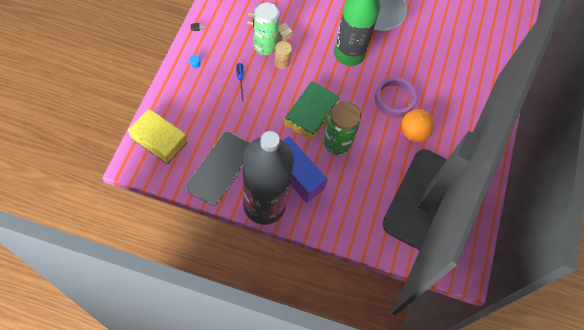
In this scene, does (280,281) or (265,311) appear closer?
(265,311)

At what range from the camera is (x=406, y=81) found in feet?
4.618

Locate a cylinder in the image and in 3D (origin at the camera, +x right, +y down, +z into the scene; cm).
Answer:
(282, 54), at (-2.0, -24.6, 137.2)

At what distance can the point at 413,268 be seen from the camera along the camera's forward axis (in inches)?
43.37

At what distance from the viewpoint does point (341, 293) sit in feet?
6.720

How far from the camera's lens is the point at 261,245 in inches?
82.52

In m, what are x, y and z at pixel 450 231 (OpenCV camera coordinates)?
(0.232, 0.097, 0.894)

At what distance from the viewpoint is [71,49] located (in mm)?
2346

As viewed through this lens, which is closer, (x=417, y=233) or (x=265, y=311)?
(x=265, y=311)

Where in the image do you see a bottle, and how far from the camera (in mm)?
(266,178), 1056 mm

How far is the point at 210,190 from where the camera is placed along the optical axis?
1.288m

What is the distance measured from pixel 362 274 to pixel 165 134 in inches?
40.22

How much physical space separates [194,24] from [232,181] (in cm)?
40.2

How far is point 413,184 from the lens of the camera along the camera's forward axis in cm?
132.2

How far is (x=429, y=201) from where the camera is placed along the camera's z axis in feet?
4.103

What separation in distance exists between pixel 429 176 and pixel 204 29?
0.619 metres

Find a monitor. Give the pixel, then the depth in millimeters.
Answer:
(464,167), 1074 millimeters

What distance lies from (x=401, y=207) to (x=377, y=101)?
25.3cm

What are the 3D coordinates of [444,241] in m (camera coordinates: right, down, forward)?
(0.225, 0.113, 0.903)
